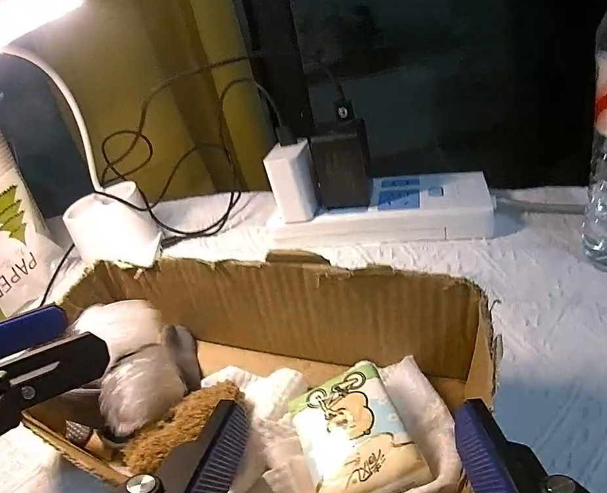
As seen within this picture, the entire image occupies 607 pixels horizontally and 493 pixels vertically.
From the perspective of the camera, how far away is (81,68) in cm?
44.0

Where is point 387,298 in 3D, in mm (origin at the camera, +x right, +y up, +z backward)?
(41, -25, -190)

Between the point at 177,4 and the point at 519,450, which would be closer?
the point at 519,450

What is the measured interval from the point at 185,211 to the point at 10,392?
356mm

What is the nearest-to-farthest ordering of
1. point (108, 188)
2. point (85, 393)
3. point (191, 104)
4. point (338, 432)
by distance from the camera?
point (338, 432)
point (85, 393)
point (108, 188)
point (191, 104)

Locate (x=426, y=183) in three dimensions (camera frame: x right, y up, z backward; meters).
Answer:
(0.107, 0.058, -0.344)

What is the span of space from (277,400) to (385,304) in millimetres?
74

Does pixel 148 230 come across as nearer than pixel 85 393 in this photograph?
No

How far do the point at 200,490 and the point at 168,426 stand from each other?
0.101 m

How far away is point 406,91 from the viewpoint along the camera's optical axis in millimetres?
651

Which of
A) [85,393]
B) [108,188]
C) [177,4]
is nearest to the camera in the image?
[85,393]

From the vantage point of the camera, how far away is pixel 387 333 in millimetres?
201

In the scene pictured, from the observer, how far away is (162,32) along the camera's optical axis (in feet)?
1.533

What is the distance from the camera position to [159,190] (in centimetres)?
54.8

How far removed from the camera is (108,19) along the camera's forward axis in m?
0.412

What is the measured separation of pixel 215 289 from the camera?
0.779 ft

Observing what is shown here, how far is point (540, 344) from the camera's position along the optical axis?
20.4cm

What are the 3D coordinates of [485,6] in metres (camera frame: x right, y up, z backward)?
(0.288, 0.421, -0.545)

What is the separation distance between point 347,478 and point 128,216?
12.98 inches

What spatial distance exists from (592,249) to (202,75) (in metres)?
0.506

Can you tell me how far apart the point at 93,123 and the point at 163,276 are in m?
0.366

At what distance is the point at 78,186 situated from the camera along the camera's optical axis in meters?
0.589

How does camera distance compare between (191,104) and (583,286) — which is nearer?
(583,286)
